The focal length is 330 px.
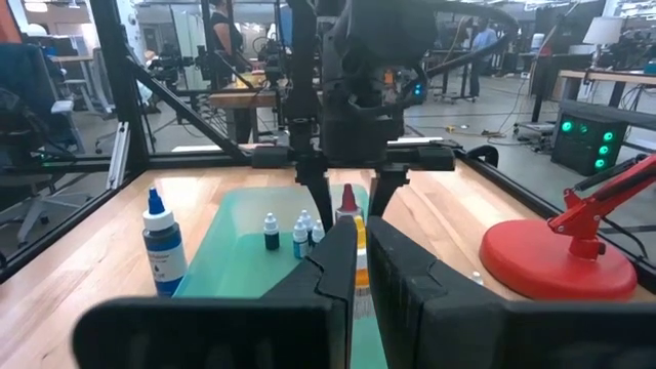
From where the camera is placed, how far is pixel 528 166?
3337 millimetres

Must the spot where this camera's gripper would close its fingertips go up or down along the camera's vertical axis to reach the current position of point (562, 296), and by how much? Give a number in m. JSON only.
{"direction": "down", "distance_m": 0.093}

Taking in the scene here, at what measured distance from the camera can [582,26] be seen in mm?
3426

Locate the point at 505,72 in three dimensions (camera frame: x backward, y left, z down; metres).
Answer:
(-4.445, -2.395, -1.526)

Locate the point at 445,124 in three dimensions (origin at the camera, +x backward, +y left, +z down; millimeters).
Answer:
(-3999, -1413, -734)

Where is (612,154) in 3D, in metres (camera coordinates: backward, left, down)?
(-3.130, -2.708, -0.297)

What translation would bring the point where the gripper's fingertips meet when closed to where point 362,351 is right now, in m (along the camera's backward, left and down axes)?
(-0.176, -0.019, 0.124)

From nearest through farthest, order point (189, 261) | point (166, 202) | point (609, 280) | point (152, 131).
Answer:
point (609, 280) < point (189, 261) < point (166, 202) < point (152, 131)

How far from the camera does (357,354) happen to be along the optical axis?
28.2cm

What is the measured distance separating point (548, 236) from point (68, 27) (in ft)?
15.725

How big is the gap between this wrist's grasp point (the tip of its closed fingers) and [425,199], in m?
0.496

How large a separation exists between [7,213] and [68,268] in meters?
2.077

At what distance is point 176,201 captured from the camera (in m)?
0.583

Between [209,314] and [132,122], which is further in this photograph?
[132,122]

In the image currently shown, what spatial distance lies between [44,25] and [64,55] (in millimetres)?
362

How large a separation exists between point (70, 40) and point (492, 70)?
5.161m

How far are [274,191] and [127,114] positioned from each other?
1.492 ft

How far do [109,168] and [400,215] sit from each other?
0.589 meters

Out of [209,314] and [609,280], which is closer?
[209,314]

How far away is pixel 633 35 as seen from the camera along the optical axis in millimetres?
3055

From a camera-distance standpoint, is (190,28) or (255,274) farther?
(190,28)

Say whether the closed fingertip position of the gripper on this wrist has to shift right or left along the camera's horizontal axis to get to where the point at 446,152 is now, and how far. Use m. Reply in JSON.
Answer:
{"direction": "right", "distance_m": 0.096}

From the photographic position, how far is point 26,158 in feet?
2.640

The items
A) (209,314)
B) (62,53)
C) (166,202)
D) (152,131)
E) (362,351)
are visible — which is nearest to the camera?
(209,314)

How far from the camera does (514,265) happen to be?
0.360m

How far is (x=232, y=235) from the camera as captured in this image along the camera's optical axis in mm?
438

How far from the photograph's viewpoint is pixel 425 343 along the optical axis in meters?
0.060
